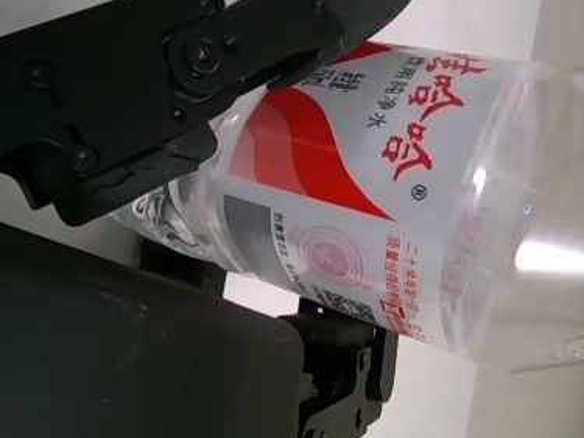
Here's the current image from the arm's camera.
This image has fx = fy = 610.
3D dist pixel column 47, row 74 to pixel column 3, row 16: 8.8 cm.
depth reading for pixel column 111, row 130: 7.4 cm.
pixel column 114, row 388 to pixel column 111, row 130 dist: 3.0 cm.
